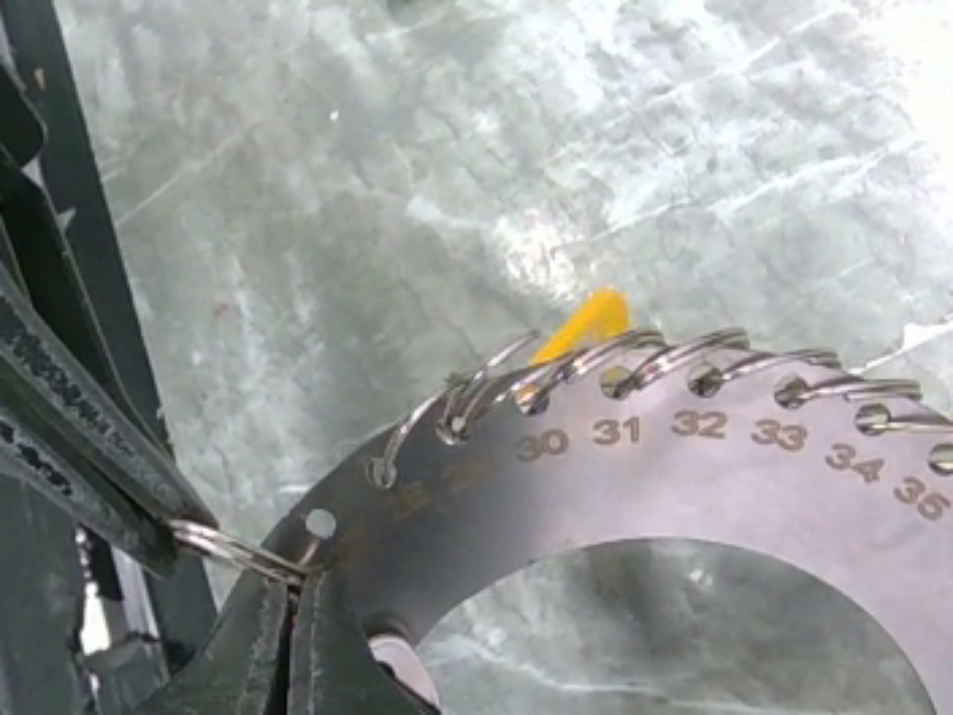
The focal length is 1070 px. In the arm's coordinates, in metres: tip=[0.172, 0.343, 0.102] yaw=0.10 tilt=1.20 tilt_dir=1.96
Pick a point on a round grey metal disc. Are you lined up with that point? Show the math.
Round grey metal disc: at (848, 505)
Going straight down, the gripper lands at: (566, 629)
Gap right in the picture ≈ 0.064 m
Gap up in the picture ≈ 0.012 m
Picture right, in the arm's axes = (cos(yaw), sin(yaw)) = (cos(0.10), sin(0.10)) = (0.995, 0.100)
Picture up, in the arm's axes = (-sin(yaw), cos(yaw)) = (-0.100, 0.995)
Move = gap right * picture right + gap up * picture up = 0.064 * (0.995, 0.100) + 0.012 * (-0.100, 0.995) = (0.062, 0.018) m
New position = tip + move = (0.172, 0.343) + (0.062, 0.018) = (0.234, 0.361) m
Distance to move = sqrt(0.062^2 + 0.018^2) = 0.065 m
Lined up (within 0.02 m)? 0.065 >= 0.02, so no
